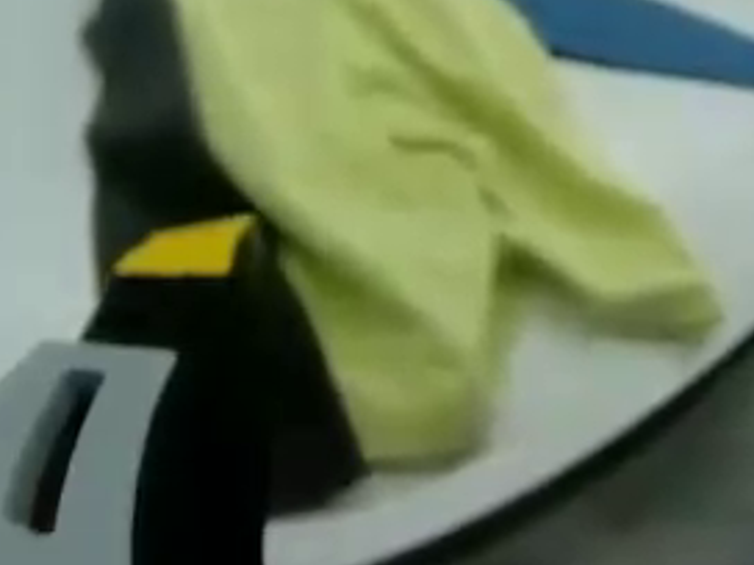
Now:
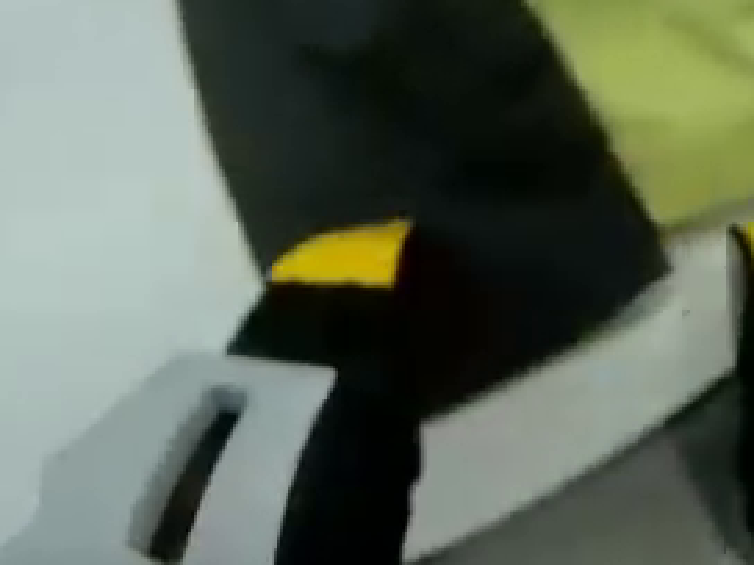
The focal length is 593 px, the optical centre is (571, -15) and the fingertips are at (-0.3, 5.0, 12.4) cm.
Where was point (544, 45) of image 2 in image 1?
[314, 344]
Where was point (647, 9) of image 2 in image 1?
[375, 345]
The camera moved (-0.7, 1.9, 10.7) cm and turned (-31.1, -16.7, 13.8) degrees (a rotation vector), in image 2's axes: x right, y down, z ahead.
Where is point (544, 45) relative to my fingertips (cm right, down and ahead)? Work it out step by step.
Same point in image 1: (314, 344)
Lens distortion: too large to triangulate
Estimated depth ≈ 13.4 cm
Right of the camera = (x - centre x) * depth / focal length = (544 - 571) * 13.4 / 593 = -0.6 cm
Down from the camera = (y - centre y) * depth / focal length = (45 - (-15)) * 13.4 / 593 = 1.4 cm
From the fingertips = (right, down, depth) - fingertips = (-0.6, 1.4, 13.4) - (-0.3, 5.0, 12.4) = (-0.3, -3.6, 1.0) cm
Between the fingers? no
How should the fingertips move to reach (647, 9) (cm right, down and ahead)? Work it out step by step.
Same point in image 1: (375, 345)
Lens distortion: too large to triangulate
Estimated depth ≈ 13.2 cm
Right of the camera = (x - centre x) * depth / focal length = (647 - 571) * 13.2 / 593 = 1.7 cm
Down from the camera = (y - centre y) * depth / focal length = (9 - (-15)) * 13.2 / 593 = 0.5 cm
From the fingertips = (right, down, depth) - fingertips = (1.7, 0.5, 13.2) - (-0.3, 5.0, 12.4) = (2.0, -4.5, 0.8) cm
Between the fingers? no
